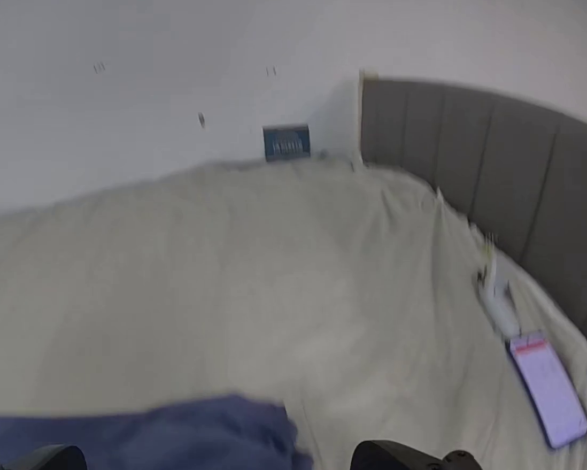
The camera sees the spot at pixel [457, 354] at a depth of 0.34 metres.
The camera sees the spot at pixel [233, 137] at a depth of 1.13 metres.
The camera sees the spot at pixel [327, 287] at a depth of 0.44 metres.
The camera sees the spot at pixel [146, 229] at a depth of 0.62 metres.
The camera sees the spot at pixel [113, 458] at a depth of 0.20 metres.
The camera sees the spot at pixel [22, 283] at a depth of 0.44 metres.
